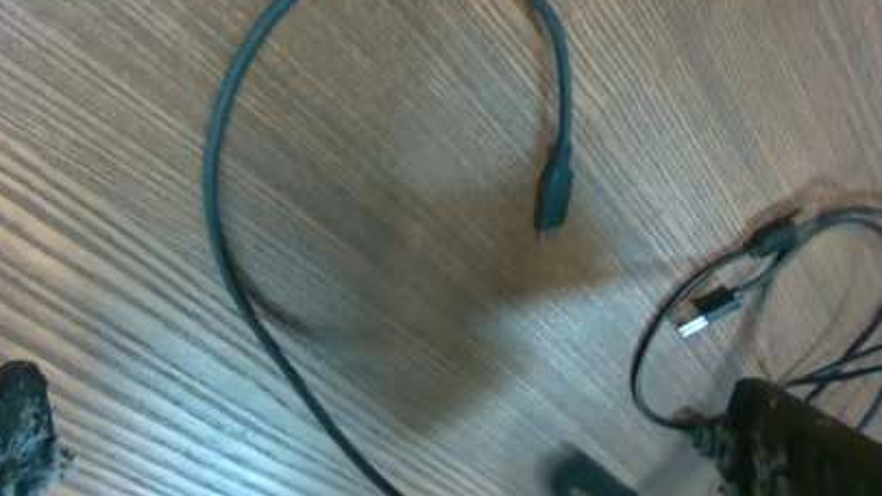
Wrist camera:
<question>From this vantage point, how far off is the small plug at (715, 305)? Use millimetres. Answer in a sentence.</question>
<answer>It's roughly 329 millimeters from the lens.</answer>
<question>Quick one: lateral offset from the jaws to the small plug at (715, 305)? Use millimetres. Answer in a sentence.</question>
<answer>My estimate is 150 millimeters right.</answer>
